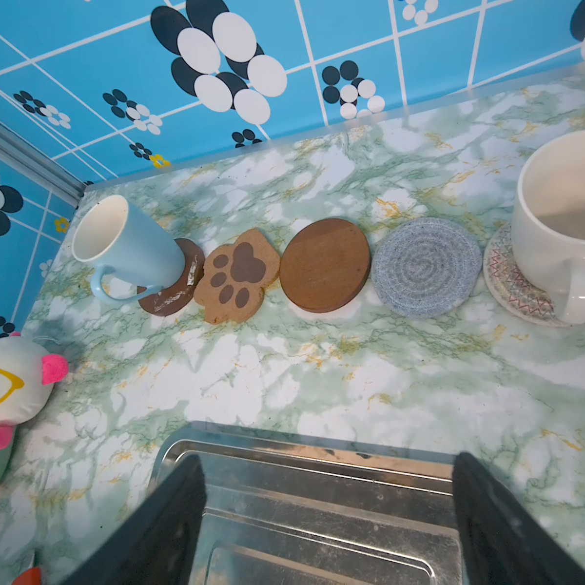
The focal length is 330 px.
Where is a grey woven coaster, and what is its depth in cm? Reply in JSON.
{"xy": [429, 259], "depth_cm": 33.5}
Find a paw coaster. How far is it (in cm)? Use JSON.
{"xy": [240, 269], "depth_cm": 42.6}
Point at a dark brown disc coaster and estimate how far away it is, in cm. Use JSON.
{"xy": [162, 303], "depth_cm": 44.9}
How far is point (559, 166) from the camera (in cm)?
24.2
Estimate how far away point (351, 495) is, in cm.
27.9
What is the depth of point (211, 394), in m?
0.375
